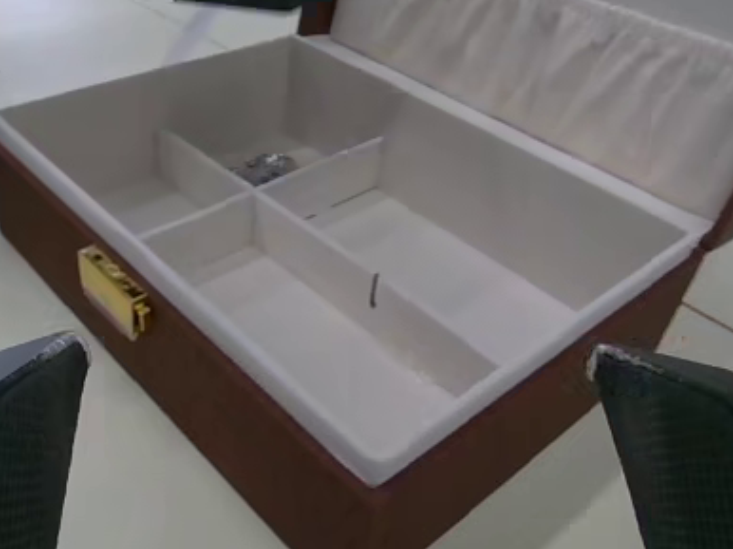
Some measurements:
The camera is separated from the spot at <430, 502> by 21cm.
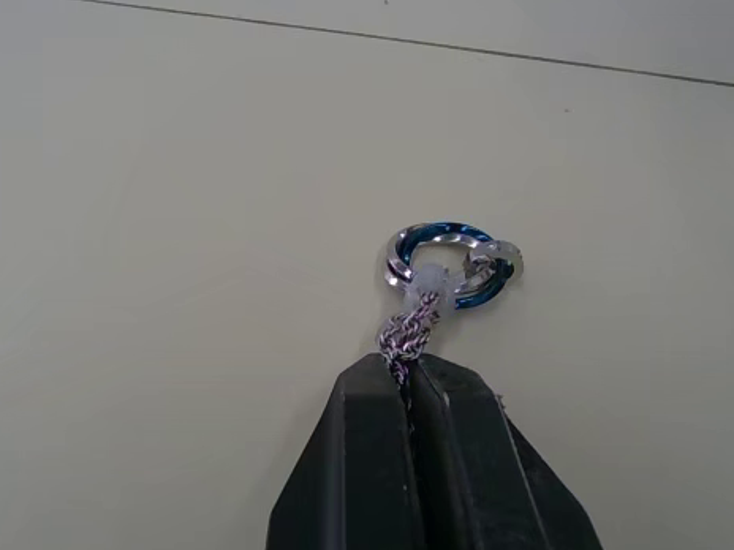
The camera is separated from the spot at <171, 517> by 10cm.
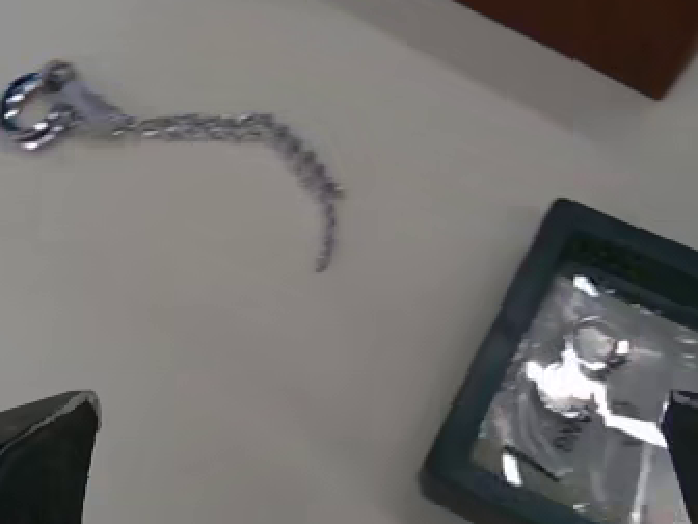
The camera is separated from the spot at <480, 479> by 16cm.
